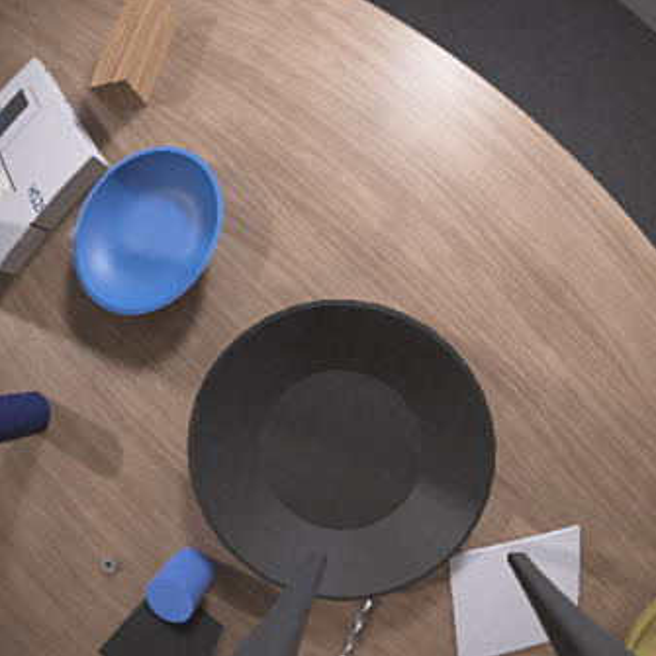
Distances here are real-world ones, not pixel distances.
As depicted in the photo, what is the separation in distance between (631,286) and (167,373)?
0.930 ft

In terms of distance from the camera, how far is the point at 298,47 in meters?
0.244

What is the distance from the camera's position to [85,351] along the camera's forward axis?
0.240 meters

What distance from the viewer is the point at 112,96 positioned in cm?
23.4

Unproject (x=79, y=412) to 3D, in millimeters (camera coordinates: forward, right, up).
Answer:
(238, -160, -47)

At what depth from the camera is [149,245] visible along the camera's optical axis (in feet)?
0.776

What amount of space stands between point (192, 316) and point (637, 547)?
12.58 inches

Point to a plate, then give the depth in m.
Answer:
(341,447), 0.219 m

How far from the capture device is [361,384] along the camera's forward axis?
221mm

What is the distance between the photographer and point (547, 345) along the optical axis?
218 mm

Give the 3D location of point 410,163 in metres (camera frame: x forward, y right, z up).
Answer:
(0.232, 0.044, 0.096)

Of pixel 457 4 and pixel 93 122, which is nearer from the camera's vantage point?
pixel 93 122

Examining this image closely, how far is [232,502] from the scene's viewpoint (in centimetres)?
21.0

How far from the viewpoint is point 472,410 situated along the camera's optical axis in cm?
19.9

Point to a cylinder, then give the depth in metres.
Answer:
(181, 584), 0.186 metres

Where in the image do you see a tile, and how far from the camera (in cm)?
(498,596), 20.5 cm

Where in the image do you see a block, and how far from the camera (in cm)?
(161, 649), 17.3 cm

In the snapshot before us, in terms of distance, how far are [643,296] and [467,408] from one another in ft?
0.467

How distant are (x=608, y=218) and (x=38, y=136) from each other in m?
0.380

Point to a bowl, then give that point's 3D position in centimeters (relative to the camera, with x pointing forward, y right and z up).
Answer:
(147, 230), at (23.7, -10.8, 6.0)
